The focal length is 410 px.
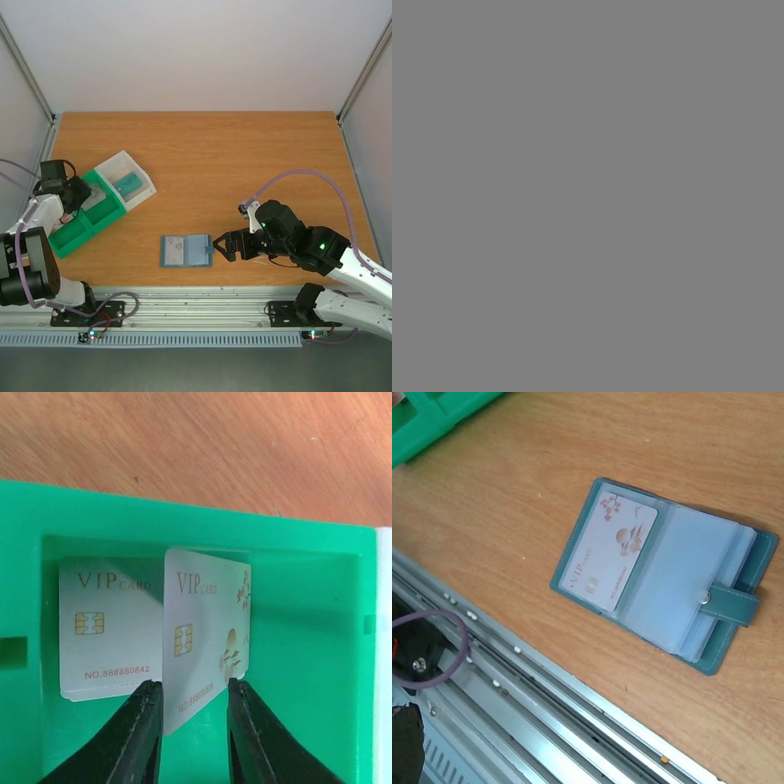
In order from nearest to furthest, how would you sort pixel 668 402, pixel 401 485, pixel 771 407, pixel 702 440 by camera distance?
pixel 771 407, pixel 702 440, pixel 668 402, pixel 401 485

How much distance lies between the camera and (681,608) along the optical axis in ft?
0.873

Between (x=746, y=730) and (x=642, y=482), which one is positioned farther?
(x=642, y=482)

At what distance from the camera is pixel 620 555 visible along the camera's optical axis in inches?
12.22

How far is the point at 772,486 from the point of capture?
0.874 ft

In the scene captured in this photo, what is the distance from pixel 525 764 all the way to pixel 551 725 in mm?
42

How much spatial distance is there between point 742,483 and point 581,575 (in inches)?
5.46

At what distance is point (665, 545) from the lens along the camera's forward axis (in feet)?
0.936

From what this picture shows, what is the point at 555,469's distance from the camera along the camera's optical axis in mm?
375

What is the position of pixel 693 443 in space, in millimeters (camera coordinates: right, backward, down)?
(80, -303, -111)

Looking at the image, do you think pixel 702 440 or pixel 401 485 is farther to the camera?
pixel 401 485

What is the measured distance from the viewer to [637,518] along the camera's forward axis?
0.307 meters

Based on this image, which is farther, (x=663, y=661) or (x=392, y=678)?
(x=392, y=678)

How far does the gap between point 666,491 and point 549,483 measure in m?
0.120

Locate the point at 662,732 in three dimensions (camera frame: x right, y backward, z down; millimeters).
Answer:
(53, -282, 101)

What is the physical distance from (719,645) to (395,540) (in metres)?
0.412

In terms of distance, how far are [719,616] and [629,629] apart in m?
0.070

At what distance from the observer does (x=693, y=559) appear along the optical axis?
0.268m

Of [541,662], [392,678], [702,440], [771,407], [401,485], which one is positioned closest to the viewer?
[771,407]

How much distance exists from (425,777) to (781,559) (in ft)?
1.246

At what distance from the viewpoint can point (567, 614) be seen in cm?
34.2

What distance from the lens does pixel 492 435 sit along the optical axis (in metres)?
0.434

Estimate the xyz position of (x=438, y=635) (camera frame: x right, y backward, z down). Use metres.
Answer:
(-0.152, -0.418, 0.049)
